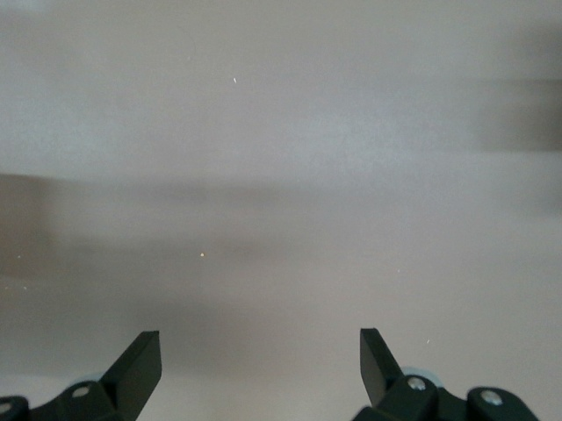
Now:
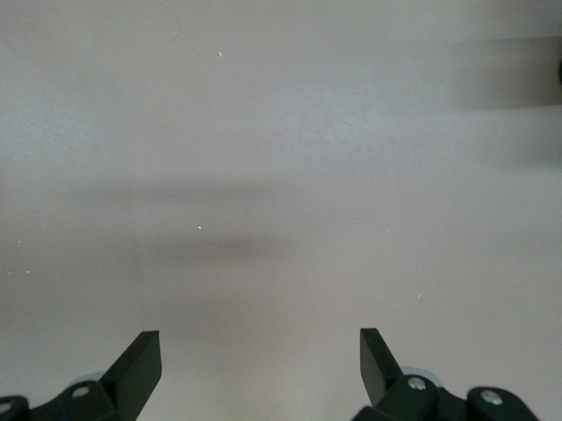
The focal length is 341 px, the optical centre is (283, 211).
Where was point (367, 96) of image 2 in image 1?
[384, 130]
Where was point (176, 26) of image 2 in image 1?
[191, 49]
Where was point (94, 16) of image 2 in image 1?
[111, 35]
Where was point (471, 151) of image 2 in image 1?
[492, 193]
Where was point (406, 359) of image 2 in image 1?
hidden
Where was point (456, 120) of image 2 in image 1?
[476, 160]
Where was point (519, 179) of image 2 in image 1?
[542, 226]
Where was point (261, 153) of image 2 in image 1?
[270, 183]
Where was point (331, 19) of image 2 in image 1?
[351, 50]
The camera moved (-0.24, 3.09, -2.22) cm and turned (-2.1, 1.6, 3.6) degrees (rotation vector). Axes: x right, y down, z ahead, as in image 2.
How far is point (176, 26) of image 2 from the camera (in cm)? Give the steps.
Match in image 1: (191, 49)
Lens distortion: small
Without the rotation = (191, 49) rotated by (2.1, -1.6, -3.6) degrees = (168, 39)
Shift in y = 39 - 26 = 13 px
Pixels from centre = 39 - 211 = -172 px
Depth = (focal length * move down - pixels from centre * move ahead) / shift = (341 * 3.09 - (-172) * (-2.22)) / 13 = (1053.69 - 381.84) / 13 = 671.85 / 13 = 51.7 cm
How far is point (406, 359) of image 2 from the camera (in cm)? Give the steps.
Match in image 1: hidden, so can't triangulate
Depth: about 60.4 cm
